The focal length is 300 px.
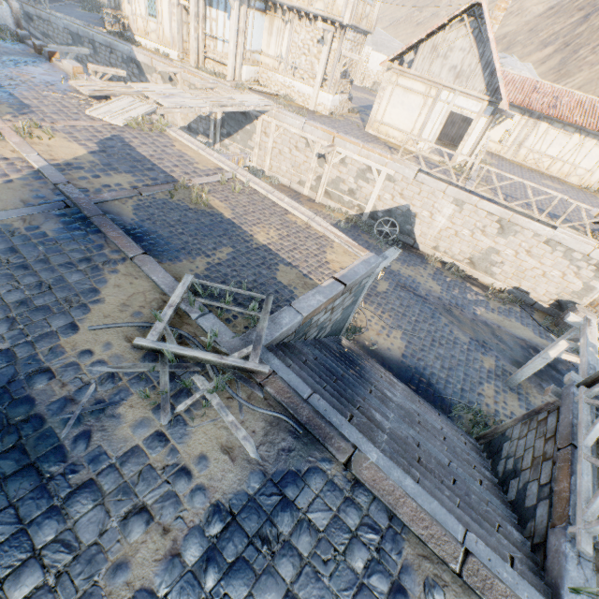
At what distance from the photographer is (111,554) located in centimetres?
257

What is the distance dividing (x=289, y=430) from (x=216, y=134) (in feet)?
60.8

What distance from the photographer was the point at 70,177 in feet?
21.5

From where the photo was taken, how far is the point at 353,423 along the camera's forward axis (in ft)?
13.6

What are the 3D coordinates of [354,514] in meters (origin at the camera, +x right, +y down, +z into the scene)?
(0.59, 2.31, 3.22)

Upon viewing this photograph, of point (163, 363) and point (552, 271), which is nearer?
point (163, 363)

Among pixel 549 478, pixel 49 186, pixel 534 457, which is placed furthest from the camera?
pixel 49 186

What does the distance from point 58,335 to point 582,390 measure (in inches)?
325

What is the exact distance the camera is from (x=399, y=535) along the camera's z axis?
318cm

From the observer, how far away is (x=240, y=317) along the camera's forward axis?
487cm

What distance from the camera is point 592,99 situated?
789 inches

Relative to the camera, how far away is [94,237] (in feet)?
17.6

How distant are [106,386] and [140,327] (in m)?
0.94

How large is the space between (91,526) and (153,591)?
0.78 meters

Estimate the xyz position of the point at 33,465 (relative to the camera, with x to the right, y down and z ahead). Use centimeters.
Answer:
(-256, 159, 288)

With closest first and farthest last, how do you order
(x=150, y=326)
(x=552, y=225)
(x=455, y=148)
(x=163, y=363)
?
(x=163, y=363)
(x=150, y=326)
(x=552, y=225)
(x=455, y=148)

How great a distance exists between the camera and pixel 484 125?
14305 millimetres

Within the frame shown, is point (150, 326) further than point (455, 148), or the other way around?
point (455, 148)

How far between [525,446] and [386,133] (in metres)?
16.1

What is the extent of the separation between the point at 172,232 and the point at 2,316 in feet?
9.78

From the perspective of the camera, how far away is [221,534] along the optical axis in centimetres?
284

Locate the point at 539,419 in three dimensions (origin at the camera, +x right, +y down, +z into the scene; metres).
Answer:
(4.81, 2.41, 6.00)

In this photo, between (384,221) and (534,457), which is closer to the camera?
(534,457)
